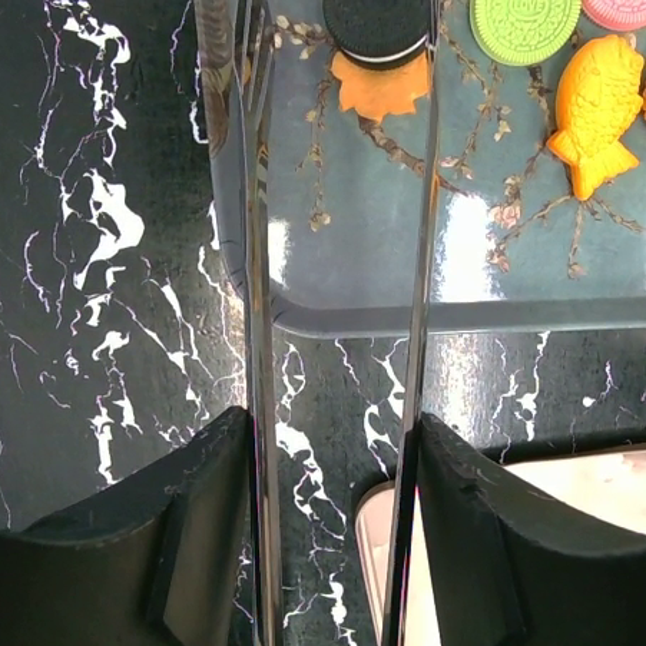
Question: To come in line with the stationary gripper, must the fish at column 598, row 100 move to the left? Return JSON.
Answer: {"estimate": true}

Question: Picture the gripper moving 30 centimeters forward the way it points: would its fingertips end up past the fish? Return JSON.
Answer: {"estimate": true}

